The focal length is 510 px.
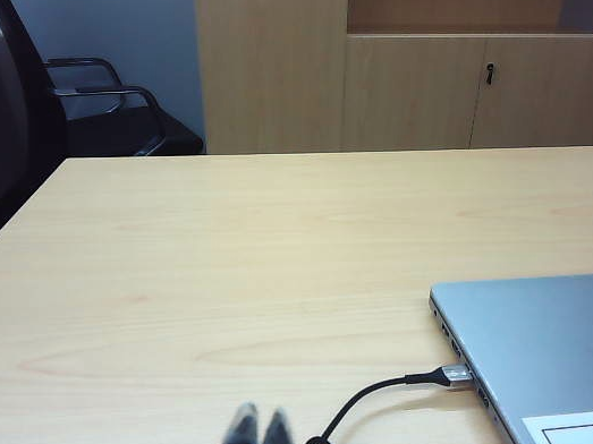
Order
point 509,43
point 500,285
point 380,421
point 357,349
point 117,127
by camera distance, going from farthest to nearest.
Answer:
point 117,127 → point 509,43 → point 500,285 → point 357,349 → point 380,421

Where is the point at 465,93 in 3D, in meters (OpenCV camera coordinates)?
(0.631, -0.481, 1.915)

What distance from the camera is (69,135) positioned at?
76.30 inches

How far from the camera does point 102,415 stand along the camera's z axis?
0.995 ft

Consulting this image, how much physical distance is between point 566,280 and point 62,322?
37.9cm

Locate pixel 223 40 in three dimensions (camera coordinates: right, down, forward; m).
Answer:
(-0.246, -0.619, 1.769)

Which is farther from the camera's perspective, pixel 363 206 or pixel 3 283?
pixel 363 206

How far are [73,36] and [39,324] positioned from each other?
2.102m

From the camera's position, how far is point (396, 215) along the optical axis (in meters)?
0.545

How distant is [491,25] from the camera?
7.226 ft

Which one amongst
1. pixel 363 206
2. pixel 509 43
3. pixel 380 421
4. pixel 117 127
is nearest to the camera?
pixel 380 421

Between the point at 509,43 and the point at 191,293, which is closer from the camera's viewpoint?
the point at 191,293

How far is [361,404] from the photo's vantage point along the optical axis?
0.307 meters

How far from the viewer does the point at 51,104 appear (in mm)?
1644

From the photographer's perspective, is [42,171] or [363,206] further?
[42,171]

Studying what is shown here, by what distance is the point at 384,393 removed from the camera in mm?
316

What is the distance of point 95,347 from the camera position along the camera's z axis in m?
0.357

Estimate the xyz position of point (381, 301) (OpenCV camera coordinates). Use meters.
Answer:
(0.067, 0.063, 0.403)

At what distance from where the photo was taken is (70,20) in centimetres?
213.6

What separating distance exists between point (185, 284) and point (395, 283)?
0.570 ft

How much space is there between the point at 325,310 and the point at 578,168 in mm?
476

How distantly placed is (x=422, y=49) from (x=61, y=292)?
1.690 metres

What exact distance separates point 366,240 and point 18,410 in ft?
1.022
